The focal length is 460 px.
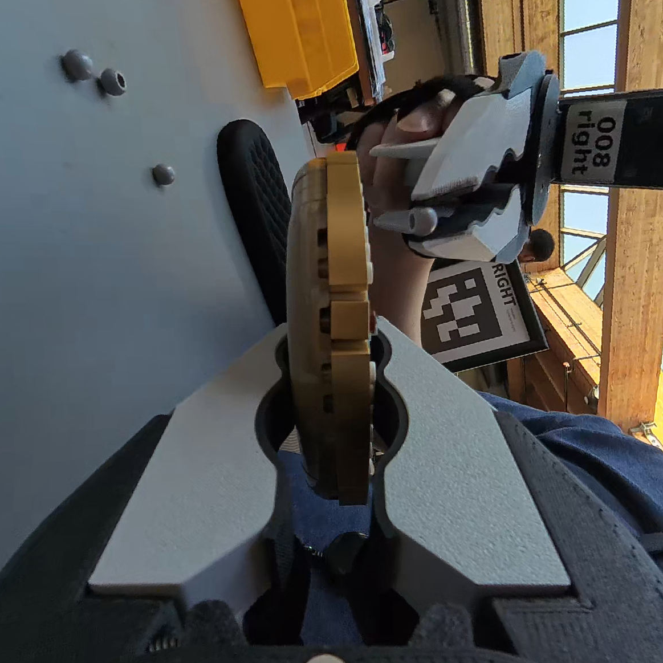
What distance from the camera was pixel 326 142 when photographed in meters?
3.132

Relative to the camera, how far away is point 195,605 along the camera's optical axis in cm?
6.1

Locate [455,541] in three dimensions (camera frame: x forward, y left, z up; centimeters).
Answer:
(6.7, -1.9, -3.2)

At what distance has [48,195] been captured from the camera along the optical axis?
0.522 ft

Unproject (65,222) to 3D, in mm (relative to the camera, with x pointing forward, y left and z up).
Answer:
(165, 92, 37)

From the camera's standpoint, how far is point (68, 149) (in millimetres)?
175

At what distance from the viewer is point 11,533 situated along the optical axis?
11.6 cm

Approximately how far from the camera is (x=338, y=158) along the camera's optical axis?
0.398ft

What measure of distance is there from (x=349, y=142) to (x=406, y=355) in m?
0.191

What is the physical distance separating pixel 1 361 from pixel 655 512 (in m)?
0.368

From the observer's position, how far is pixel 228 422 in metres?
0.092

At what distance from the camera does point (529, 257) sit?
16.101ft

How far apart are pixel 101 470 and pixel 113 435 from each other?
8.9 cm

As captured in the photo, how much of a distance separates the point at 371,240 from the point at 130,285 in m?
0.203

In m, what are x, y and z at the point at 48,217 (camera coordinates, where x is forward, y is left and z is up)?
(0.157, 0.093, 0.037)

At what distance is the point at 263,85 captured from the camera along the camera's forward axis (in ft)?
1.719
